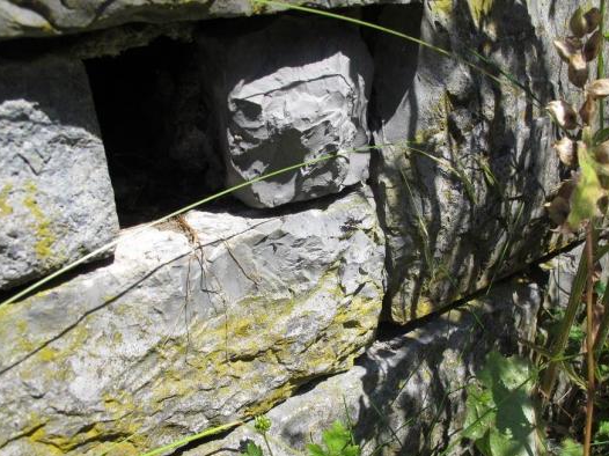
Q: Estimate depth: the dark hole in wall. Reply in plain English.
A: In camera coordinates, the dark hole in wall has a depth of 0.805 m.
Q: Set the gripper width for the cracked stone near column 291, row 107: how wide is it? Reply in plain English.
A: The real width of the cracked stone near column 291, row 107 is roughly 0.108 m.
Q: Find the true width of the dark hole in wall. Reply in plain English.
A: For the dark hole in wall, the width is 0.082 m.
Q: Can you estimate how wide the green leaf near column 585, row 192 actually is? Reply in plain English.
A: The green leaf near column 585, row 192 is roughly 0.018 m across.
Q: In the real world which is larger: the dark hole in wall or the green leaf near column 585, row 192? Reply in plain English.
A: Between the green leaf near column 585, row 192 and the dark hole in wall, the bigger item is the dark hole in wall.
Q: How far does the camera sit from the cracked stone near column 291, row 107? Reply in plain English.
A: Relative to the camera, the cracked stone near column 291, row 107 sits at a depth of 0.708 m.
